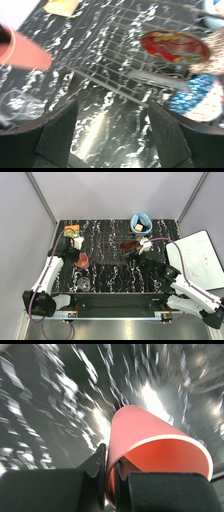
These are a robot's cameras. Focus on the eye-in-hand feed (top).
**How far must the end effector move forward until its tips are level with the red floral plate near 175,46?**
Around 184 mm

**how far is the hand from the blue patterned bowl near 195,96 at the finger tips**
Around 259 mm

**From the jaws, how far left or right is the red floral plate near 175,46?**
143 mm to the right

